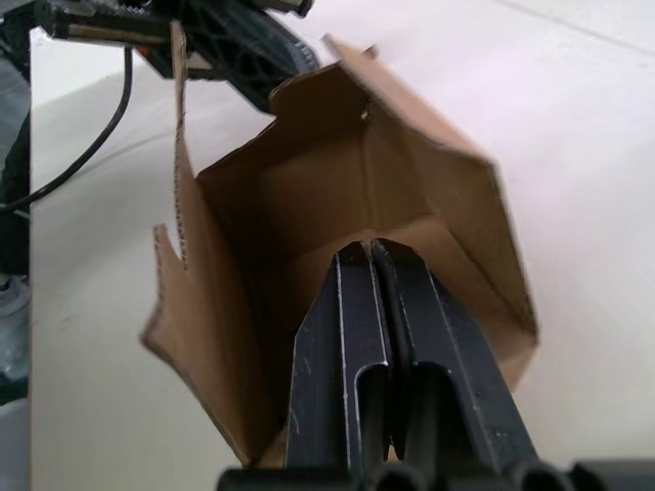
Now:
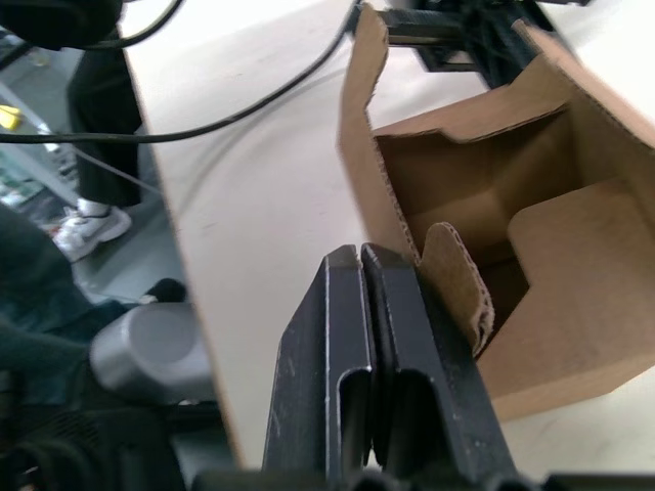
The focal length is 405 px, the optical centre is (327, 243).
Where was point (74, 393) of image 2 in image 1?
out of view
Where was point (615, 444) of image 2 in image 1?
out of view
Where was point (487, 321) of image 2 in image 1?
on the gripper
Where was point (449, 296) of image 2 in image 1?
on the gripper
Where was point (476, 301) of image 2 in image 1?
on the gripper
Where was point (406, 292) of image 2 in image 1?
on the gripper
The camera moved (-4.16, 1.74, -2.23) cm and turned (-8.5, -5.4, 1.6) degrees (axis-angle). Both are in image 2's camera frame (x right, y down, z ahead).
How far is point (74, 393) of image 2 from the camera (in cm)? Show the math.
Same point in image 1: out of view, so can't triangulate
Depth ≈ 30.0 cm
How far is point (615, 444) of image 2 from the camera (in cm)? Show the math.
Same point in image 1: out of view, so can't triangulate
Depth ≈ 12.8 cm
